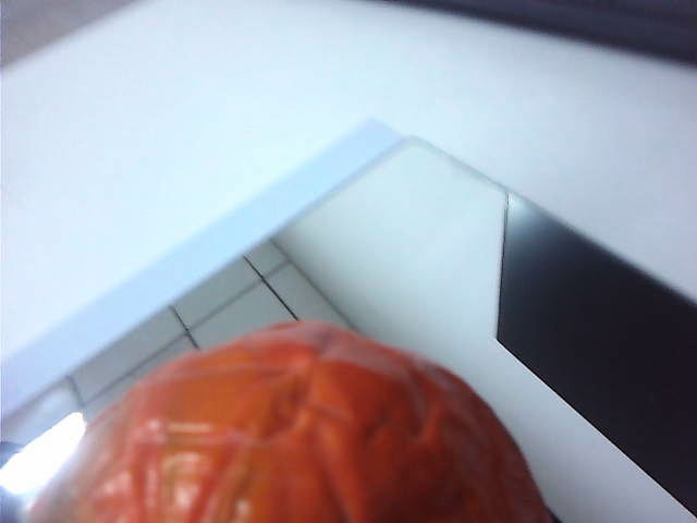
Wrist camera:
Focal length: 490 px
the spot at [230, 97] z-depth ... 26.0 cm.
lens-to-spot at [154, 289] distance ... 18.3 cm.
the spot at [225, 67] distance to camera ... 28.1 cm.
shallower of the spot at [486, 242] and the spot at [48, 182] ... The spot at [486, 242].
